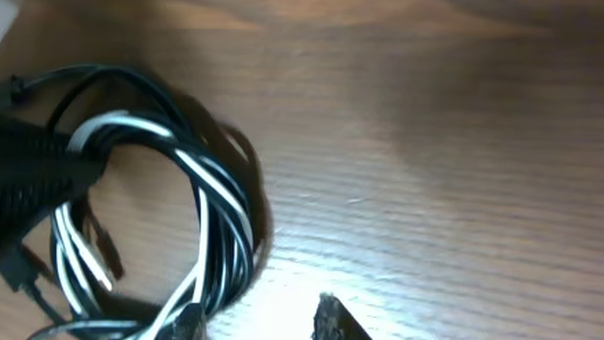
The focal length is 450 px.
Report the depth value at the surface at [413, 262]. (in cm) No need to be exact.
approx. 17 cm
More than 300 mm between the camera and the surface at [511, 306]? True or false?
false
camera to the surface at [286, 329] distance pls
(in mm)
approx. 187 mm
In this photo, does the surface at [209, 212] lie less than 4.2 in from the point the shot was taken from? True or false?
false
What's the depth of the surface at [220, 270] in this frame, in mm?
approx. 180 mm
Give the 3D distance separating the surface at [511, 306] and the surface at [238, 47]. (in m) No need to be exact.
approx. 0.14 m
